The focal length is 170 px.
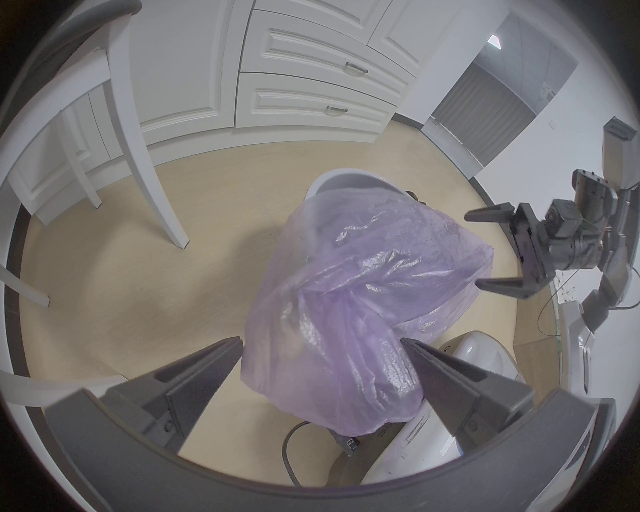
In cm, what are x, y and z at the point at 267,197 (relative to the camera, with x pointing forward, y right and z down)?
(46.7, -14.9, -16.9)

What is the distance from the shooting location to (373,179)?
0.26 m

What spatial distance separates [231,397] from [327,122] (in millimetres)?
918

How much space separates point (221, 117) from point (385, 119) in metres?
0.78

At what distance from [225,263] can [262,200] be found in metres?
0.21

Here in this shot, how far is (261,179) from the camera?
490 millimetres

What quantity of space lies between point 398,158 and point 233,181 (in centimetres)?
97.8

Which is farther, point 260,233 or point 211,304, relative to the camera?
point 260,233

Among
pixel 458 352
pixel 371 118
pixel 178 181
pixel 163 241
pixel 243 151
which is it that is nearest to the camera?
pixel 458 352

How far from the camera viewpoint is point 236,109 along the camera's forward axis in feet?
1.28

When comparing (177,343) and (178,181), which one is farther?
(178,181)

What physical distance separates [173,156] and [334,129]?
0.65m

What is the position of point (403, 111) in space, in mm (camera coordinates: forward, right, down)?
(1368, 871, -1519)

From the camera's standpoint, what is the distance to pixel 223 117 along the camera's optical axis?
0.39m

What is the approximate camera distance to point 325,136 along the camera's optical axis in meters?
0.69

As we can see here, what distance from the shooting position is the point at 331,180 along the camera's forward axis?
222 millimetres

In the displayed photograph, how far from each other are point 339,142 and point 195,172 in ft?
2.15

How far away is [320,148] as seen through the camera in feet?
2.21

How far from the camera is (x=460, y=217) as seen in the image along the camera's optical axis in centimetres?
92.7

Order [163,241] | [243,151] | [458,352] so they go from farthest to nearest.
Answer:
[243,151], [163,241], [458,352]

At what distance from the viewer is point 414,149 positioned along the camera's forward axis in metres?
1.18

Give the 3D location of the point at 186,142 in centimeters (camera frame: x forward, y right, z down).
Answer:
(39.0, -41.6, -35.3)

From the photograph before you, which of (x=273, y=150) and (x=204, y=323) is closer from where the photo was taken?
(x=204, y=323)
